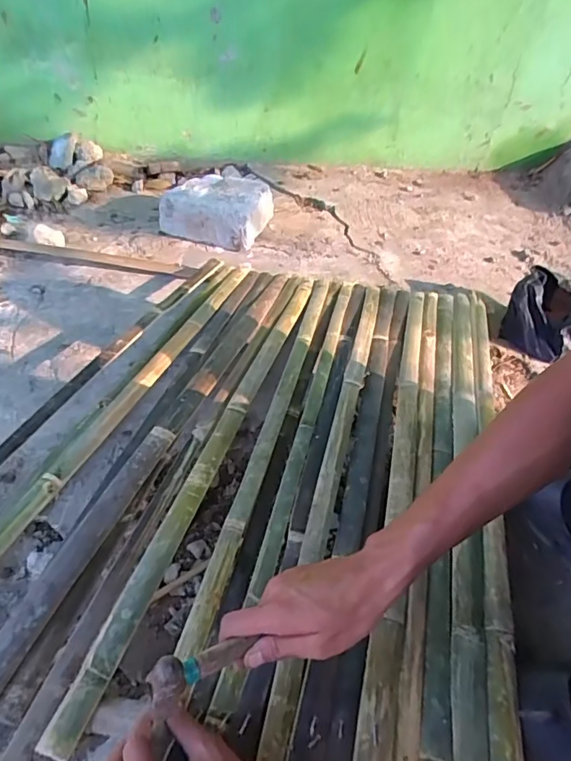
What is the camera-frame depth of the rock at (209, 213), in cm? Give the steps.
Edge pixels: (159, 203), (272, 218)
Actual span parallel to the image plane ~ 27.5 cm
Span in the image = sqrt((272 - 159)**2 + (218 - 203)**2) = 114 px
Focal length ~ 500 px
Depth = focal length * actual span / span in the image = 500 * 27.5 / 114 = 120.6 cm
